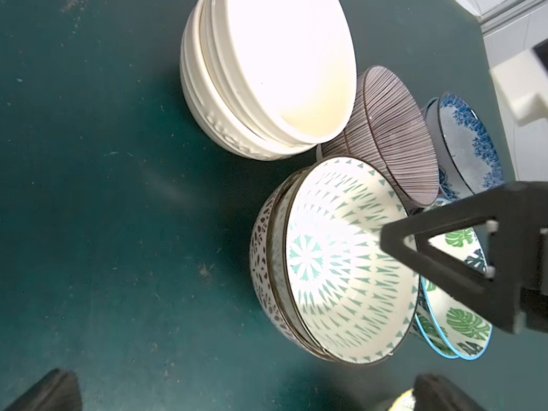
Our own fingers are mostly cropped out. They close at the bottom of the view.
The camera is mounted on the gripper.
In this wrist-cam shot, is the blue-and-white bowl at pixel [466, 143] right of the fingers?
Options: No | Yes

Yes

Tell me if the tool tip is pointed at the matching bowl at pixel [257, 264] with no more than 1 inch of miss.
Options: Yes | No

No

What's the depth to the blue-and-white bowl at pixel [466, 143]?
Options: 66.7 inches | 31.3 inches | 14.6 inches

14.6 inches

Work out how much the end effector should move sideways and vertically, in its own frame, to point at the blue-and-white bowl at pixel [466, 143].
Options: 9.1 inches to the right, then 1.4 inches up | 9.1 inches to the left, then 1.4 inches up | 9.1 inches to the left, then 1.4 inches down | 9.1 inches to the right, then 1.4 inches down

9.1 inches to the right, then 1.4 inches down

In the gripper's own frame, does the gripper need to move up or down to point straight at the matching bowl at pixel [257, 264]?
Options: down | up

down

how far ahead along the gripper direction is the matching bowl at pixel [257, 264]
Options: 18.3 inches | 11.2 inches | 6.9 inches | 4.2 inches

4.2 inches

